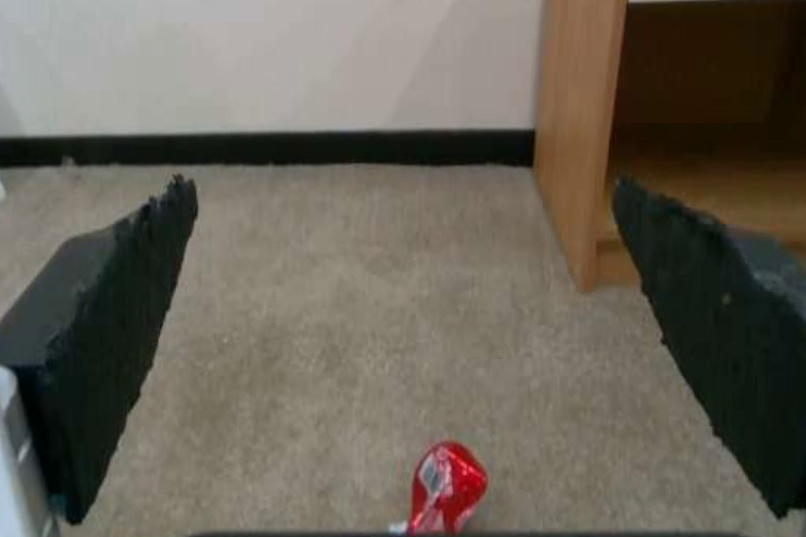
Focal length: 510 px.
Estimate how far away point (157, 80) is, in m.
0.967
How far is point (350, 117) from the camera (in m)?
0.955
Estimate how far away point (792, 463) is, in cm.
7.8
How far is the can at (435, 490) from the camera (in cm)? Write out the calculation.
Physical size ≈ 5.7 cm
Opposite edges: (413, 481), (477, 507)
Size in the image = √((477 − 413)² + (507 − 481)²) = 69 px
Depth = focal length × physical size / size in the image = 510 × 5.7 / 69 = 42.1 cm
